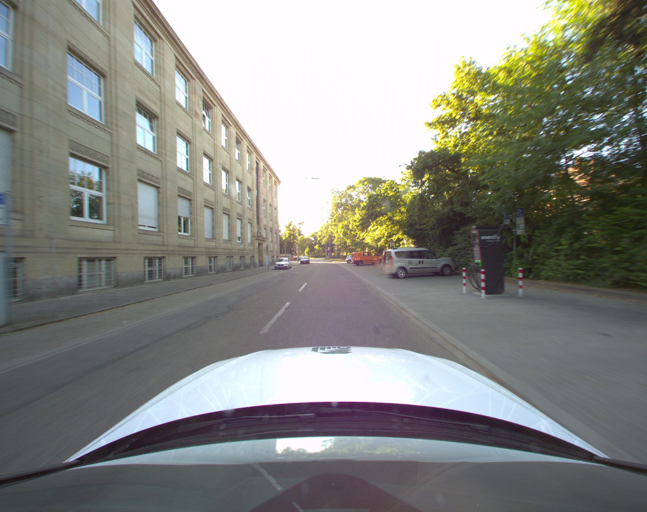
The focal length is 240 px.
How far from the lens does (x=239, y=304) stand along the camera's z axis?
8.03m

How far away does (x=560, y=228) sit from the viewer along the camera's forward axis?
9.37 m

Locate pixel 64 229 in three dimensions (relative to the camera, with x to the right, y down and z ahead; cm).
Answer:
(-1011, -94, 929)

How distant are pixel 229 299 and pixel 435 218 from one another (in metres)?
14.1

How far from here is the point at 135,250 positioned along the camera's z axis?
1252 centimetres

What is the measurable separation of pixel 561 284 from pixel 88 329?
1416 centimetres

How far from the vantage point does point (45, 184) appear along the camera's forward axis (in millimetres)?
8741

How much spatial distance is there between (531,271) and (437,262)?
448 centimetres

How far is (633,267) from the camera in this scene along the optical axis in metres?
7.06

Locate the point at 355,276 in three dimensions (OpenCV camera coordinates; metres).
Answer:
(1.96, 1.57, 17.59)

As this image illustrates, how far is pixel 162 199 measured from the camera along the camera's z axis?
14827 mm

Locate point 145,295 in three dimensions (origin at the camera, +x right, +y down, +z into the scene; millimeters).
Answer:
(-7470, 1640, 9899)

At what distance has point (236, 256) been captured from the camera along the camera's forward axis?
25.2 m

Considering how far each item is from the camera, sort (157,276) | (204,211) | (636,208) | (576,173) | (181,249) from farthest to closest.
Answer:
(204,211), (181,249), (157,276), (576,173), (636,208)

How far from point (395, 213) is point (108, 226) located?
26.8 m

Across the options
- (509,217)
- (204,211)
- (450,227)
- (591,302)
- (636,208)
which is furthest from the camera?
(204,211)

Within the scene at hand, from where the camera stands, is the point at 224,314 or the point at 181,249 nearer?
the point at 224,314

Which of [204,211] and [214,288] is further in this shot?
[204,211]

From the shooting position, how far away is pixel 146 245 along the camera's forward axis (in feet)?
43.8

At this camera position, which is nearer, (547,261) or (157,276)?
(547,261)

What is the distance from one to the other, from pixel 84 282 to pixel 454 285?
1616 centimetres

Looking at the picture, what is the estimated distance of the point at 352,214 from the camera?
158ft

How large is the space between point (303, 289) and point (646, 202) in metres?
11.2
